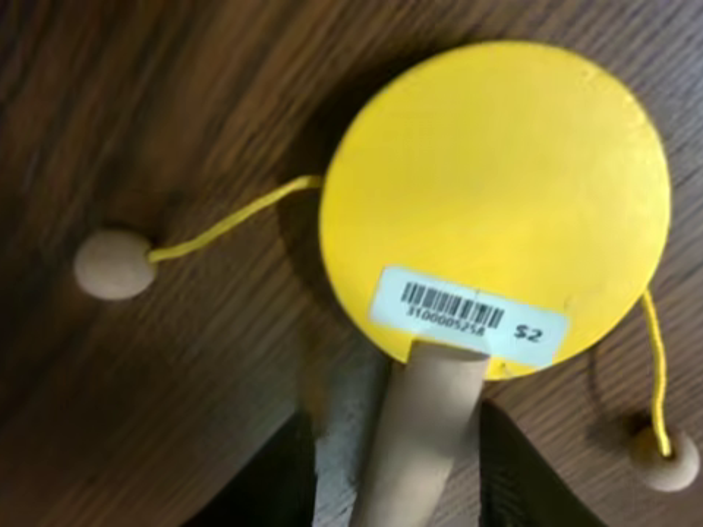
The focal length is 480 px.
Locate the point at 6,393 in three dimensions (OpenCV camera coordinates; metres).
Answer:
(-0.072, 0.027, 0.104)

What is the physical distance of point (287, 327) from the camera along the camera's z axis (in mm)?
90

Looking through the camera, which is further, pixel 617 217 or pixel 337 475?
pixel 337 475

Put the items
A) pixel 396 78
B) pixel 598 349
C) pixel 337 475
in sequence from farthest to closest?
pixel 337 475 → pixel 598 349 → pixel 396 78

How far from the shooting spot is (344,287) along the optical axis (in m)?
0.075

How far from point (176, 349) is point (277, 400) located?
0.073 ft

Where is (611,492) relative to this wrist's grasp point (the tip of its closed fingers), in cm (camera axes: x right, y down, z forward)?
(5.0, 1.6, 0.5)

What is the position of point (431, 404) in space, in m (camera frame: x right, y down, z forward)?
(0.013, 0.023, 0.078)

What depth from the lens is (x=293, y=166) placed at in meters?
0.076

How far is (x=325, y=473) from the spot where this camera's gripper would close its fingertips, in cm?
2.0

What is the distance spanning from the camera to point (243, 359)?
9.4 cm

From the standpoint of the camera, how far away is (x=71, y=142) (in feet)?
0.258

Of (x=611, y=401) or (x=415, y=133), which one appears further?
(x=611, y=401)

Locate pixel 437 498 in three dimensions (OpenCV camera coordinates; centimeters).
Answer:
(1.6, 4.3, 8.6)

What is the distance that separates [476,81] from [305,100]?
1.02 inches

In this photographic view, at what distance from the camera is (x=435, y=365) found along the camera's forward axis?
7.6cm

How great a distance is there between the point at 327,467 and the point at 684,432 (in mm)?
74

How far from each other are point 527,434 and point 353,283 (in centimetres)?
5.2

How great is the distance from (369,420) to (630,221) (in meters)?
0.062

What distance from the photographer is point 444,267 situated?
0.234 feet

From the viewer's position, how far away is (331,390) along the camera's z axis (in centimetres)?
9.5

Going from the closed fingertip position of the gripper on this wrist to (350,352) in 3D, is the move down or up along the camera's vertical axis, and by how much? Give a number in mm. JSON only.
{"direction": "up", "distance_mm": 18}

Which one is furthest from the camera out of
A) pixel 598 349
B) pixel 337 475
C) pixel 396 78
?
pixel 337 475

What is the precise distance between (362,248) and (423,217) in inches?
0.41

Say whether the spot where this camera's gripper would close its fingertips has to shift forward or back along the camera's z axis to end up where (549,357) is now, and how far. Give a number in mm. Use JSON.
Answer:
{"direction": "back", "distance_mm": 20}

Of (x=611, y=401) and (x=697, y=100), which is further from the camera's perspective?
(x=611, y=401)

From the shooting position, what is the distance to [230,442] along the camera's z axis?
0.104 meters
